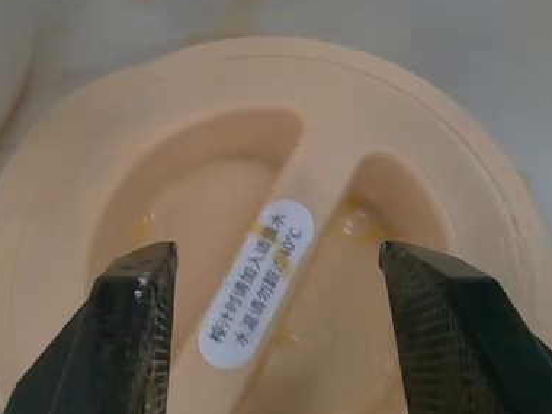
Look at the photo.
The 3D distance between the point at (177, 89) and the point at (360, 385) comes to 3.2 in.
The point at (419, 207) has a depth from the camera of 5.3 in.
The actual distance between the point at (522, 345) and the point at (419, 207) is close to 2.7 in.
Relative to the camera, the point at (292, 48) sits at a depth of 5.7 in.
